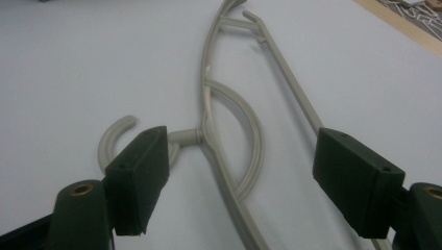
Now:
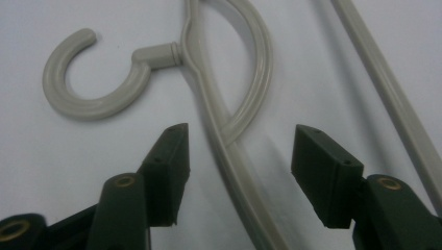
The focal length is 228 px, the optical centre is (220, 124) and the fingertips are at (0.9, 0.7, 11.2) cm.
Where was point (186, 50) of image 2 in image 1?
[205, 133]
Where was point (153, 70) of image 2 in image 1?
[181, 147]
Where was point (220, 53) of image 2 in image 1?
[228, 136]
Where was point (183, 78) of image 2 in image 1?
[202, 153]
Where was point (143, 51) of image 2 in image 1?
[174, 134]
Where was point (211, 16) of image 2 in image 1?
[219, 108]
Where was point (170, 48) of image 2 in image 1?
[194, 132]
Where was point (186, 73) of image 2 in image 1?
[204, 149]
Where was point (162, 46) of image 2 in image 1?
[188, 130]
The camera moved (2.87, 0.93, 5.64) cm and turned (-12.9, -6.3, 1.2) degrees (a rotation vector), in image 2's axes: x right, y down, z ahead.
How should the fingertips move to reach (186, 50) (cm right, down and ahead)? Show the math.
Match in image 1: (205, 133)
Lens distortion: small
With the camera's turn undone = (205, 133) rotated by (12.9, 6.3, -1.2) degrees = (230, 81)
Disparity in x = 230 - 186 = 44 px
Pixels from centre = 230 - 220 = 10 px
Depth = (focal length * move right - pixels from centre * move ahead) / disparity = (228 * 2.87 - 10 * 5.64) / 44 = (654.36 - 56.4) / 44 = 597.96 / 44 = 13.6 cm
Right of the camera = (x - centre x) * depth / focal length = (186 - 220) * 13.6 / 228 = -2.0 cm
Down from the camera = (y - centre y) * depth / focal length = (50 - 124) * 13.6 / 228 = -4.4 cm
From the fingertips = (right, down, depth) - fingertips = (-2.0, -4.4, 13.6) - (0.9, 0.7, 11.2) = (-2.9, -5.1, 2.4) cm
Is that point where the fingertips would close? no
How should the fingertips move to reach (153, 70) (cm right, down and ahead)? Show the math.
Match in image 1: (181, 147)
Lens distortion: small
With the camera's turn undone = (181, 147) rotated by (12.9, 6.3, -1.2) degrees = (206, 96)
Disparity in x = 206 - 153 = 53 px
Pixels from centre = 206 - 220 = -14 px
Depth = (focal length * move right - pixels from centre * move ahead) / disparity = (228 * 2.87 - (-14) * 5.64) / 53 = (654.36 - (-78.96)) / 53 = 733.32 / 53 = 13.8 cm
Right of the camera = (x - centre x) * depth / focal length = (153 - 220) * 13.8 / 228 = -4.1 cm
Down from the camera = (y - centre y) * depth / focal length = (70 - 124) * 13.8 / 228 = -3.3 cm
From the fingertips = (right, down, depth) - fingertips = (-4.1, -3.3, 13.8) - (0.9, 0.7, 11.2) = (-5.0, -4.0, 2.6) cm
Is that point where the fingertips would close? no
